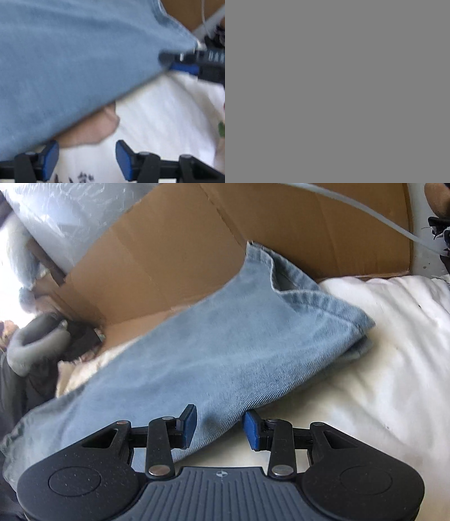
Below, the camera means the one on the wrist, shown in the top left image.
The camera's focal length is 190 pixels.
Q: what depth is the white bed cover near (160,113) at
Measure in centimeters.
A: 28.3 cm
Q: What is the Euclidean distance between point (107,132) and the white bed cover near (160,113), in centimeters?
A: 10.4 cm
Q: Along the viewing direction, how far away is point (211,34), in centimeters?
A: 51.6 cm
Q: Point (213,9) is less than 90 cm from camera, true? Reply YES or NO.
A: YES
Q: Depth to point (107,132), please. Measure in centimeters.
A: 21.6 cm
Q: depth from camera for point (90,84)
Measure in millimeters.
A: 217 mm
